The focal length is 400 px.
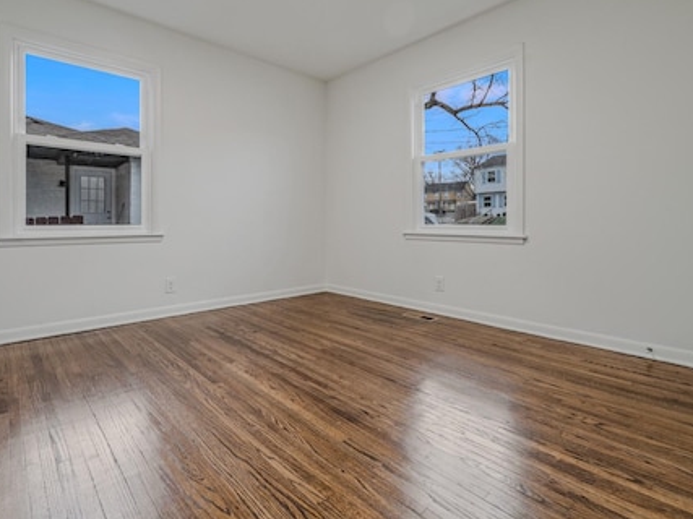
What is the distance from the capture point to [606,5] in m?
2.71

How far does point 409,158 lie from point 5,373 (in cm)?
355

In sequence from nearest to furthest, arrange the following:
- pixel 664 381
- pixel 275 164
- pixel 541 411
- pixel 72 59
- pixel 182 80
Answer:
pixel 541 411 → pixel 664 381 → pixel 72 59 → pixel 182 80 → pixel 275 164

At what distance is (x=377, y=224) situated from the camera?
14.2 feet

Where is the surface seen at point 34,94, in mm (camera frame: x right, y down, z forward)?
(-2335, -1233, 2693)

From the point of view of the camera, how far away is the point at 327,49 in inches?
153

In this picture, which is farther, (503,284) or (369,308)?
(369,308)

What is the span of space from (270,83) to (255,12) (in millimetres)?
1075

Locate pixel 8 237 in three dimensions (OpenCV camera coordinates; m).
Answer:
(-2.39, -0.16, 2.60)

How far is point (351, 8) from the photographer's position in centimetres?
314

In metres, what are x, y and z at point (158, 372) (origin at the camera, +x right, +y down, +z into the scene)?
(-1.09, 0.64, 2.23)

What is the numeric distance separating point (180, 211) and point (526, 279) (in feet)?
9.86

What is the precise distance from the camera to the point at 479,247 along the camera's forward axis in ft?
11.4

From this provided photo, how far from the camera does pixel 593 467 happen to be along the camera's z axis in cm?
151

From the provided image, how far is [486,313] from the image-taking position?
11.4 feet

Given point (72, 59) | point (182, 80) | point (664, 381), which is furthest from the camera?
point (182, 80)

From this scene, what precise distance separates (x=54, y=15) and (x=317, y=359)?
3179 millimetres

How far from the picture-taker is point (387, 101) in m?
4.11

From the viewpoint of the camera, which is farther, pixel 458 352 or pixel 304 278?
pixel 304 278

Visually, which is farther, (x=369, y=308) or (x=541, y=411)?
(x=369, y=308)

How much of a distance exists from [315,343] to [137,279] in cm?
170

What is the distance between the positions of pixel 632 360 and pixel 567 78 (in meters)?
1.94

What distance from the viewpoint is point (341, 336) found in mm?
3023
